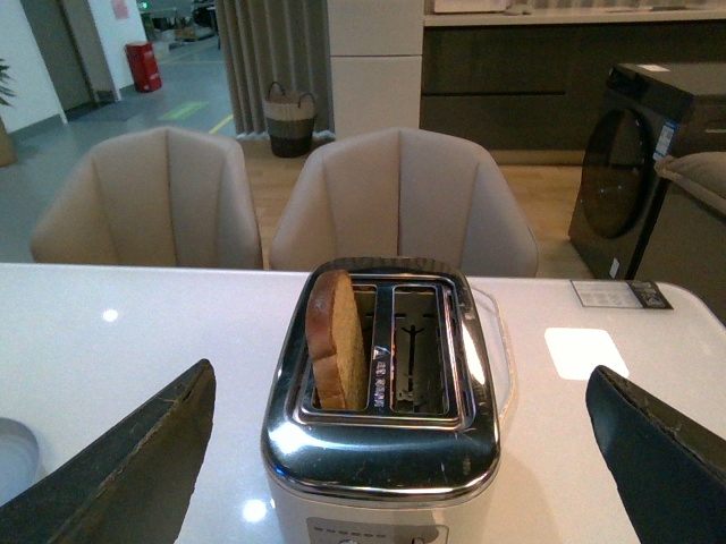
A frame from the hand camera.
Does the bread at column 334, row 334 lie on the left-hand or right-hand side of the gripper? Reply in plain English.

Aligning the TCP with the bread at column 334, row 334 requires a shift to the left.

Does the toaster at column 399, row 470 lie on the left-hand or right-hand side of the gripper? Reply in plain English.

Aligning the TCP with the toaster at column 399, row 470 requires a shift to the right.

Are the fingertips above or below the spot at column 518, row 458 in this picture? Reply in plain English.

In the picture, the fingertips are above the spot at column 518, row 458.

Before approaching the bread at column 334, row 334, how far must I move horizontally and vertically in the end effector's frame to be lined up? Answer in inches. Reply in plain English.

The sideways and vertical offset from the gripper's axis to the bread at column 334, row 334 is 1.1in to the left and 4.7in down.

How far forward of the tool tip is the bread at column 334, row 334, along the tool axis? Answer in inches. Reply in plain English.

In the gripper's forward direction, the gap from the tips to the bread at column 334, row 334 measures 6.7in.

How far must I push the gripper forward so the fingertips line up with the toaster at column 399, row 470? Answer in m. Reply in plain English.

The gripper's remaining advance to be level with the toaster at column 399, row 470 is 0.095m.

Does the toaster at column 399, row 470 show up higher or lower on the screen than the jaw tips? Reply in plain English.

The toaster at column 399, row 470 is lower in the frame.

